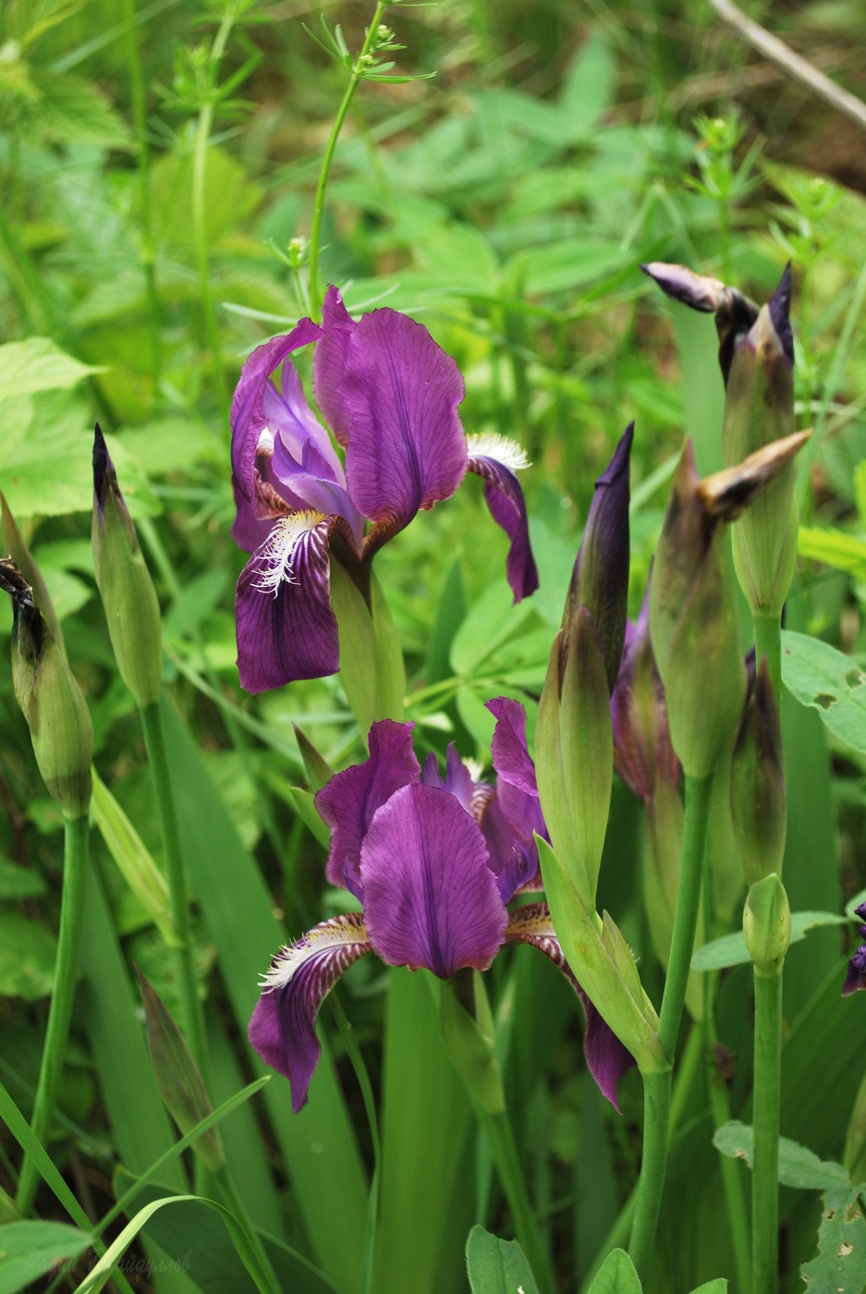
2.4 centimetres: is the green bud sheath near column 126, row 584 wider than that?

No

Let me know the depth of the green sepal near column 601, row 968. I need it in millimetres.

~306 millimetres

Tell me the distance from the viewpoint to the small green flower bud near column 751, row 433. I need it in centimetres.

~29.3 centimetres

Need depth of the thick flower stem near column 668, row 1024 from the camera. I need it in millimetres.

~304 millimetres

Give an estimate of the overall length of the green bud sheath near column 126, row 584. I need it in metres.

~0.058 metres

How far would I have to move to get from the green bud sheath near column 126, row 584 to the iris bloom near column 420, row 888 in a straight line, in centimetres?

~8.7 centimetres

